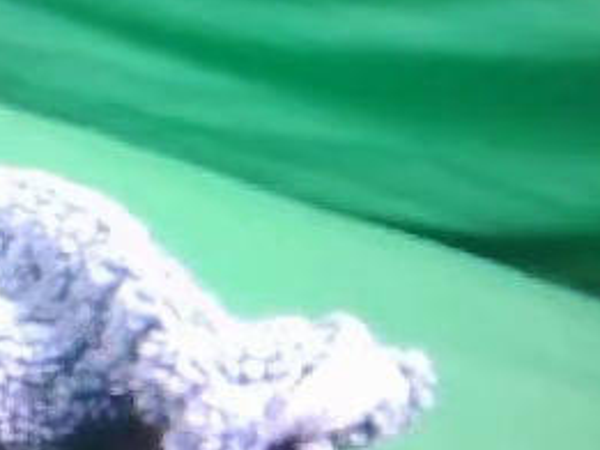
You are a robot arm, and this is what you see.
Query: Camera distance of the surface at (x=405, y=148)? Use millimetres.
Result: 613 mm.
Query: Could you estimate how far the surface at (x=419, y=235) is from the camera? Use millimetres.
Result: 635 mm.
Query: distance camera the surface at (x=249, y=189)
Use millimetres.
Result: 596 mm.
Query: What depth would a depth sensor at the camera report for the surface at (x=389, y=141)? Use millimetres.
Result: 613 mm.
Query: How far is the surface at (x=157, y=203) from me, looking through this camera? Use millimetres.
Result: 579 mm.
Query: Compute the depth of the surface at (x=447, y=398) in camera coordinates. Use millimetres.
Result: 554 mm.
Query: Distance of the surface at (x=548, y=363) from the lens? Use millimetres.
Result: 573 mm.
